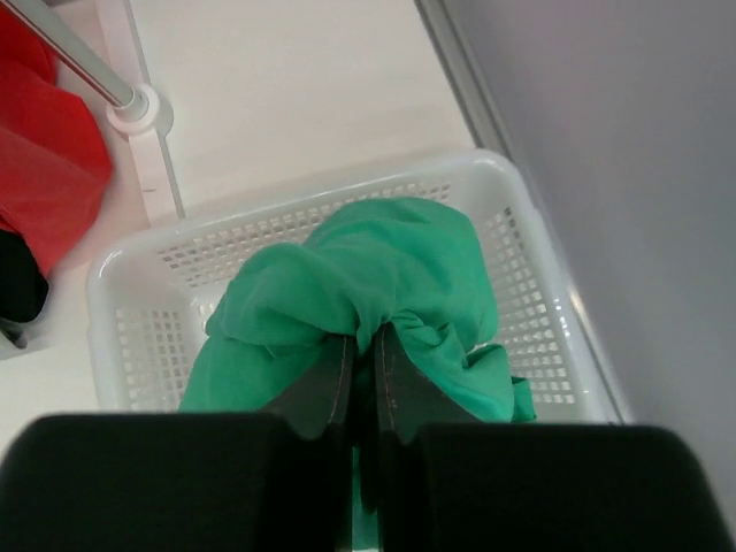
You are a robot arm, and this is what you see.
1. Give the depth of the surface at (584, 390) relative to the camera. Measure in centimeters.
It's about 33.5cm away.
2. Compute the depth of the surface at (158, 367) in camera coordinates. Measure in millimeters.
That's 368mm.
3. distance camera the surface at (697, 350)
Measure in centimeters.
About 35.0cm.
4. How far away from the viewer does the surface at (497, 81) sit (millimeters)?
It's about 504mm away.
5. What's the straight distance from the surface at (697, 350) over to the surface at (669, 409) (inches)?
Roughly 3.3in.
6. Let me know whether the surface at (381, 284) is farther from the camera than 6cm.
yes
